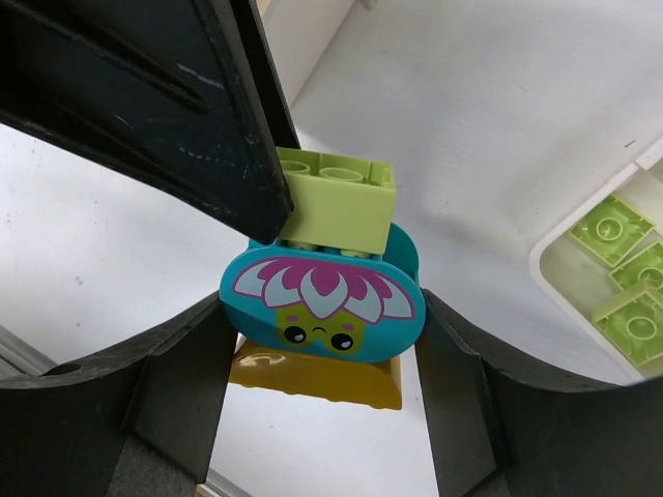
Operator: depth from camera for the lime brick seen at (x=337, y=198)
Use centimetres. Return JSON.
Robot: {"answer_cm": 10.8}
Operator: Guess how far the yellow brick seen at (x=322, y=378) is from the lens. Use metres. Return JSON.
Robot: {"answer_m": 0.135}
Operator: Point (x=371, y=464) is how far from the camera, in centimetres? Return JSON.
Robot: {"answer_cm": 29.1}
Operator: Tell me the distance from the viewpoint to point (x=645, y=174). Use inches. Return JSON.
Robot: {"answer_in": 9.4}
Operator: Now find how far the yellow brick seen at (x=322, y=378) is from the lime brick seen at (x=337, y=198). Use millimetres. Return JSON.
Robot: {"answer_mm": 63}
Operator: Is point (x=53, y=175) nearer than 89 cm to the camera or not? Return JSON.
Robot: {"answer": true}
